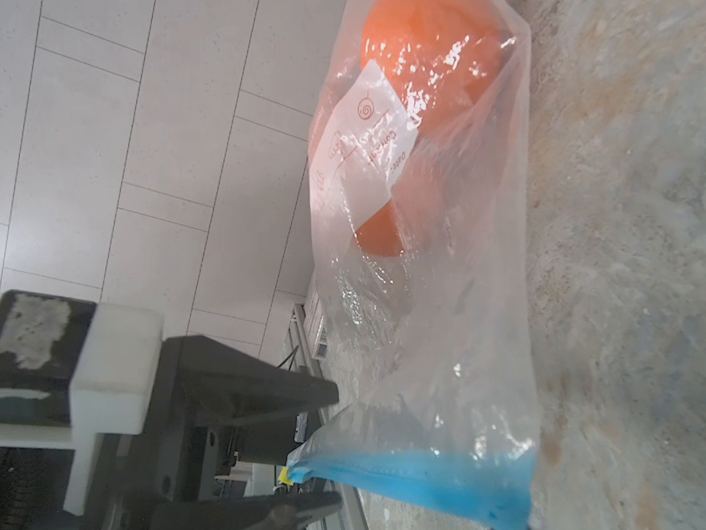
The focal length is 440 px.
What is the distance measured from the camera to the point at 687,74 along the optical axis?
5.13 inches

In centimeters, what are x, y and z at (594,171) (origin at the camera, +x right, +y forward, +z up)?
(9.3, 16.1, 3.3)

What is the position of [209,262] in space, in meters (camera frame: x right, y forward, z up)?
(-0.228, 0.746, 0.004)

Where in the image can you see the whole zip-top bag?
[469,290]

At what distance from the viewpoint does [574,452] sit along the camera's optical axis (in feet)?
0.471

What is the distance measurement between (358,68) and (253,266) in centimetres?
54.5

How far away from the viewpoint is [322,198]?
29.2cm

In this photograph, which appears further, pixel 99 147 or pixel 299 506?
pixel 99 147

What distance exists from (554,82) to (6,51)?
2.421 ft

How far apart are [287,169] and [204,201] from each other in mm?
137

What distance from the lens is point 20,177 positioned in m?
0.680

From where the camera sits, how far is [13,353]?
15.4 cm

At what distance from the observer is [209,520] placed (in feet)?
0.658

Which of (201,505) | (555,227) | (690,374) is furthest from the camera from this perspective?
(201,505)

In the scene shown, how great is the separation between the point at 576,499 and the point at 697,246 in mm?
84

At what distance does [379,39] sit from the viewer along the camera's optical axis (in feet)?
0.776

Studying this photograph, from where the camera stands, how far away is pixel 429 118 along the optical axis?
238 mm

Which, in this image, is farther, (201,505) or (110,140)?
(110,140)
